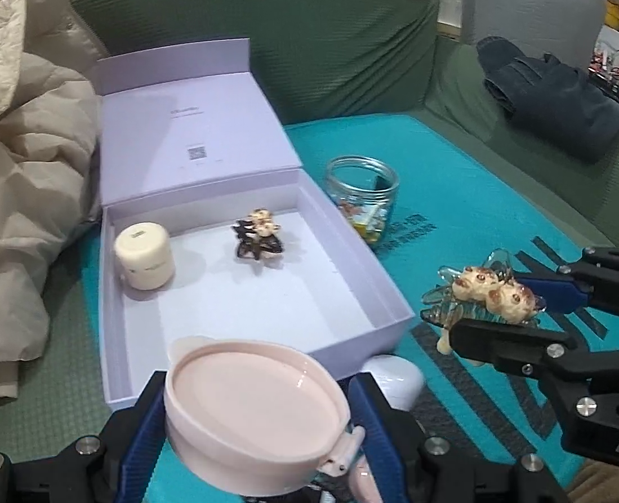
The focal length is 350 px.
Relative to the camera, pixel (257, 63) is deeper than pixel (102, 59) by 16.0 cm.
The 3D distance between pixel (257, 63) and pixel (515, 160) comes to 58.9 cm.
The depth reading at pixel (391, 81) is 72.3 cm.
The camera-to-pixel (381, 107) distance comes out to 75.8 cm.
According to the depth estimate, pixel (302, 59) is 56.8 cm from the camera.
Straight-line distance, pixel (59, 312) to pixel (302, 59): 55.9 cm.
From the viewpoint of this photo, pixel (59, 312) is 28.1 cm away.
